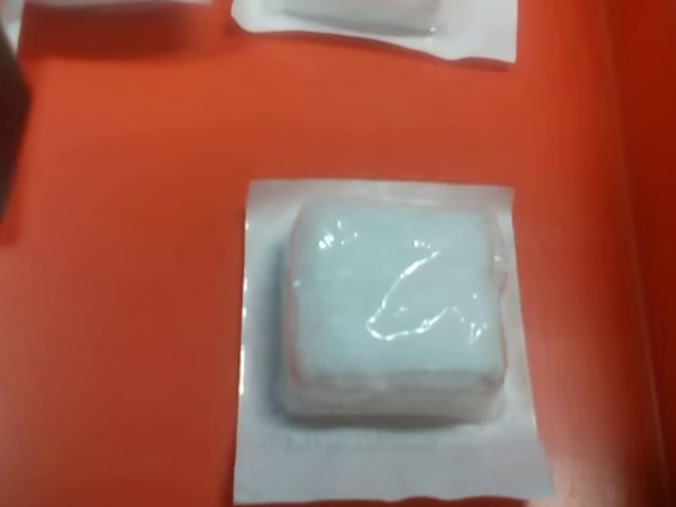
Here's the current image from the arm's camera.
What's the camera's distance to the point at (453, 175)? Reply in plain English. Roughly 255 millimetres from the viewpoint.
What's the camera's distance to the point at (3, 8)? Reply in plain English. Roughly 252 millimetres from the viewpoint.
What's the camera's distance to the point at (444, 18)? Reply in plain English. Roughly 275 millimetres from the viewpoint.
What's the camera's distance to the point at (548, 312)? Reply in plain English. Roughly 239 millimetres from the viewpoint.
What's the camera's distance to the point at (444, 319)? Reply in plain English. Roughly 205 millimetres from the viewpoint.
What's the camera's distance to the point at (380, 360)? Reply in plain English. Roughly 202 millimetres from the viewpoint.
